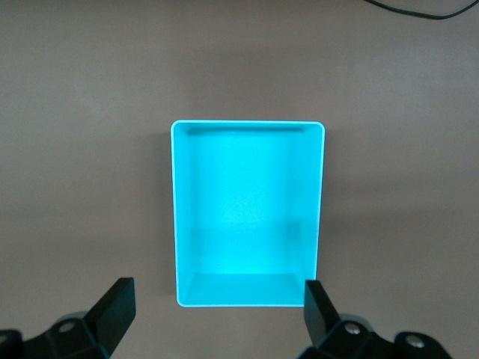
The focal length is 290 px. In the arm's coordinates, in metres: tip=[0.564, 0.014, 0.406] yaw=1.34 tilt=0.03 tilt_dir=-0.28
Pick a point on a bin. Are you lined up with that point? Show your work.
Bin: pixel (247, 123)
Spot straight below the gripper: (234, 181)
Error right in the image ~ 0.026 m
Error up in the image ~ 0.106 m
Image right, in the arm's axes = (cos(yaw), sin(yaw)) = (cos(1.34), sin(1.34)) = (0.229, 0.973)
Image up, in the arm's axes = (-sin(yaw), cos(yaw)) = (-0.973, 0.229)
Move = error right * image right + error up * image up = 0.026 * (0.229, 0.973) + 0.106 * (-0.973, 0.229) = (-0.097, 0.050) m
Target = tip + move = (0.564, 0.014) + (-0.097, 0.050) = (0.467, 0.064) m
Length of the move = sqrt((-0.097)**2 + 0.050**2) = 0.109 m
Lined up (within 0.02 m)? 0.109 >= 0.02, so no
